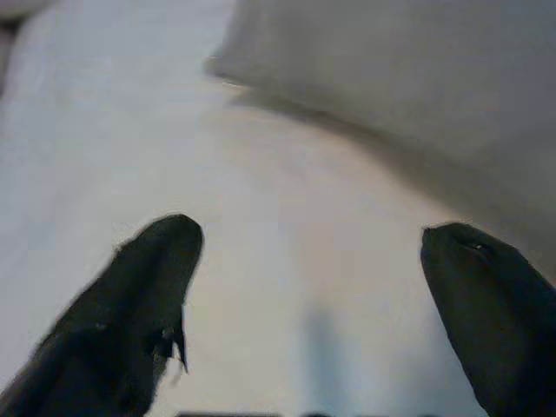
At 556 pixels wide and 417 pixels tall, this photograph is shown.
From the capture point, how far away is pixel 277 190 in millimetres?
271

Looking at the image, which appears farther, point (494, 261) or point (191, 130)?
point (191, 130)

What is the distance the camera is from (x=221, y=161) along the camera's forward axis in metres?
0.311

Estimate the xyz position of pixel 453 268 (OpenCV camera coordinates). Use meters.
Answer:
(0.041, 0.014, 0.084)

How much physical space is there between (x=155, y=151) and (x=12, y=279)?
0.197 m

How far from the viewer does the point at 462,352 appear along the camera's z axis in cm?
8.2

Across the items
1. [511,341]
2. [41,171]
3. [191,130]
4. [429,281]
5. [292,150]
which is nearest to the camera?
[511,341]

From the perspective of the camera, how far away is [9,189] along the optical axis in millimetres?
456

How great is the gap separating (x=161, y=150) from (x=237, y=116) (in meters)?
0.088

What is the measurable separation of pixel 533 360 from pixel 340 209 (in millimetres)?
182

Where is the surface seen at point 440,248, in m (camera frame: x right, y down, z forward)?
(0.040, 0.010, 0.091)

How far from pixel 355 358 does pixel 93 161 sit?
14.03 inches

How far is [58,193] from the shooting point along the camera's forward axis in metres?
0.400

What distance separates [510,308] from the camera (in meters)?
0.067

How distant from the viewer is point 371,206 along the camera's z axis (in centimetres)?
23.4

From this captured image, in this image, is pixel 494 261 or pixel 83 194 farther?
pixel 83 194

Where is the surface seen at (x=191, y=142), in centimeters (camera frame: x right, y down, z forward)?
(-8.9, -6.5, 34.0)

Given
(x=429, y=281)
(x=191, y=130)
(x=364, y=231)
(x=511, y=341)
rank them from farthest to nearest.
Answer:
1. (x=191, y=130)
2. (x=364, y=231)
3. (x=429, y=281)
4. (x=511, y=341)

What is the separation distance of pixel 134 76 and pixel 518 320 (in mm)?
498

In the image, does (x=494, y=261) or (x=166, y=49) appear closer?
(x=494, y=261)

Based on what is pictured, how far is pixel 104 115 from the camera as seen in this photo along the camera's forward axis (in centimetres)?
44.2

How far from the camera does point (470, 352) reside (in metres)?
0.079

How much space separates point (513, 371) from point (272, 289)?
0.175 meters
